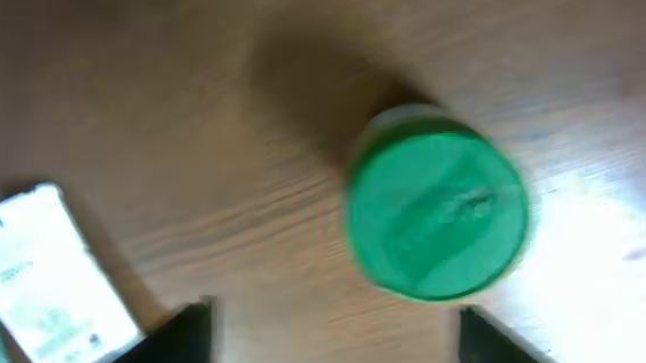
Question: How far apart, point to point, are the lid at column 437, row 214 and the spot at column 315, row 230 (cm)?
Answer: About 10.4 centimeters apart.

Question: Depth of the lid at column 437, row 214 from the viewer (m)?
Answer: 0.141 meters.

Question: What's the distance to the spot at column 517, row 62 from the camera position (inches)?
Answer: Roughly 7.5 inches.

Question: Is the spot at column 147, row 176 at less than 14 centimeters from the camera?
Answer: No

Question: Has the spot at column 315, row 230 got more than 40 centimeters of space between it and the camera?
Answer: No

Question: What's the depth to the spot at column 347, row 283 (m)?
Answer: Approximately 0.241 meters.

